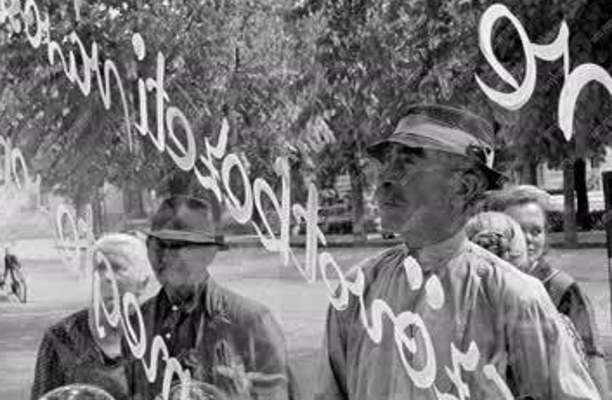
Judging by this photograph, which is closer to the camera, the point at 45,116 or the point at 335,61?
the point at 335,61

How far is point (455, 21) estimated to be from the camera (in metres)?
2.29

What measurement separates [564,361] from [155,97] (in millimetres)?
1339

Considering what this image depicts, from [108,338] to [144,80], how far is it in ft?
2.18

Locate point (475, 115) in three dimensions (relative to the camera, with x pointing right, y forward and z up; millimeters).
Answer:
(316, 2245, 158)

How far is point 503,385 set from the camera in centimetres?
220

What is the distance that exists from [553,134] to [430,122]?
0.25m

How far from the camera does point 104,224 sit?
126 inches

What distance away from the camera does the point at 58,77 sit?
3269 millimetres

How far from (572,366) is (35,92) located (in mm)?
1765

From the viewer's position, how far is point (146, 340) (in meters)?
3.02

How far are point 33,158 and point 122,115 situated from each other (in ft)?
1.26

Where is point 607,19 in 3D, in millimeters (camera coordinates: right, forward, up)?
(532, 2125, 318)

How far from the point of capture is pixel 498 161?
2.26 metres

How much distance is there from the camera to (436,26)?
91.7 inches

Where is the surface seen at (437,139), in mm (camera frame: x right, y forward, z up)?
(249, 2282, 115)

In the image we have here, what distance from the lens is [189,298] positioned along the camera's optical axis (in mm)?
2974

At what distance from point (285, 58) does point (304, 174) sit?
10.9 inches

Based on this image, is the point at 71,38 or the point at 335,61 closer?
the point at 335,61

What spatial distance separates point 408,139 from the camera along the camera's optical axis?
91.6 inches

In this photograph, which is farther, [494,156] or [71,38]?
[71,38]
